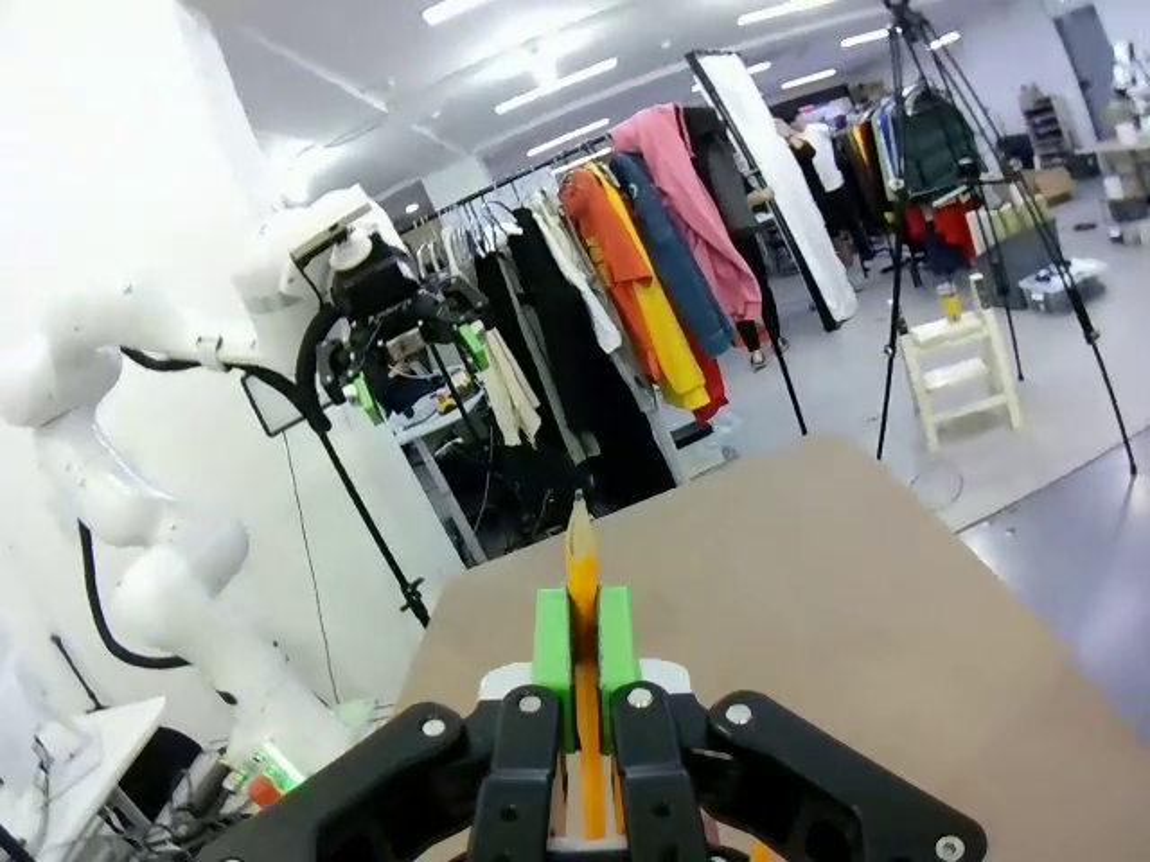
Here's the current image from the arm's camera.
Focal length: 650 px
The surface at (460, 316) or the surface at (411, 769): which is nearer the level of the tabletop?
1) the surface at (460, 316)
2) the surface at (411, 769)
2)

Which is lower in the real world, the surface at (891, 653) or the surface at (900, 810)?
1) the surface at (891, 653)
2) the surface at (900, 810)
1)

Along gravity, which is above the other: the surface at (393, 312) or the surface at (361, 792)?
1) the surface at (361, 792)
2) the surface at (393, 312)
2)

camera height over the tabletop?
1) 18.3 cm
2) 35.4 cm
2)

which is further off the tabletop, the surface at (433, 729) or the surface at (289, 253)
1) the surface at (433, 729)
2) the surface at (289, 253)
2)

